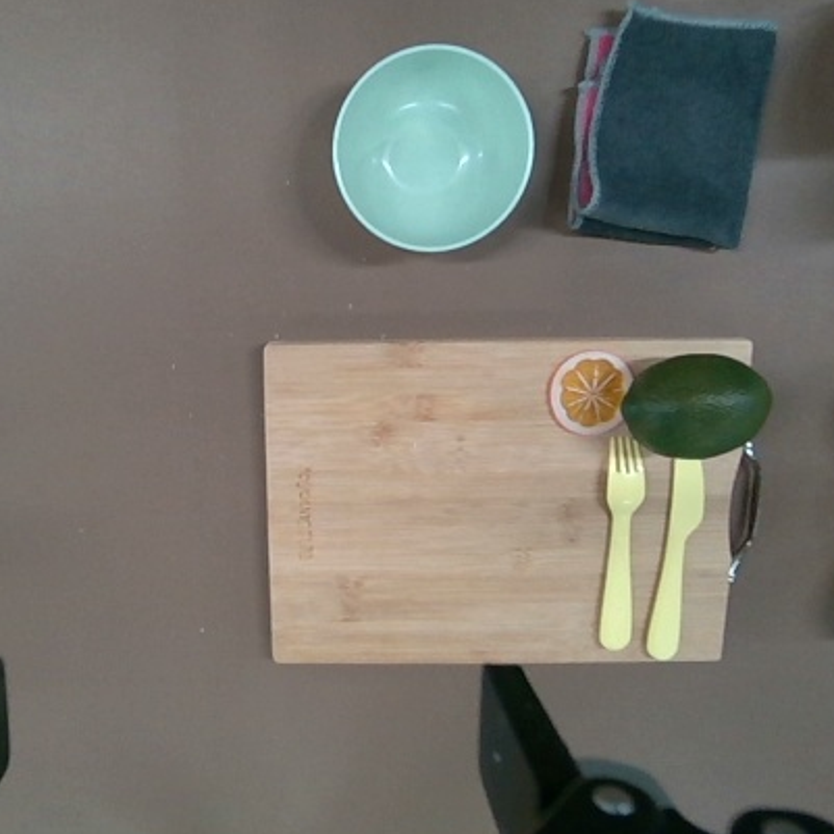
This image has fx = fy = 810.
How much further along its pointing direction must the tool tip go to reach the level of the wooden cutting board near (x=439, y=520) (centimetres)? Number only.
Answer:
40.0
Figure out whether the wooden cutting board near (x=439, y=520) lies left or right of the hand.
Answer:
right
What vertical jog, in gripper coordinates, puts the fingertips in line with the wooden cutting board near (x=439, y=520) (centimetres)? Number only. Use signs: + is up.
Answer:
-8.0
